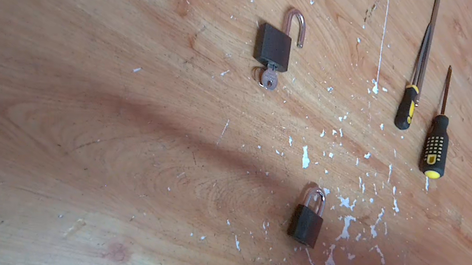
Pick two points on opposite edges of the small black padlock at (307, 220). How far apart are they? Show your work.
Actual span ≈ 5.6 cm
Endpoints: (299, 241), (320, 188)
Apparent span = √((320 − 299)² + (241 − 188)²) = 57 px
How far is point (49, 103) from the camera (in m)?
0.171
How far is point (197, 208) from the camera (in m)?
0.225
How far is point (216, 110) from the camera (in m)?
0.235
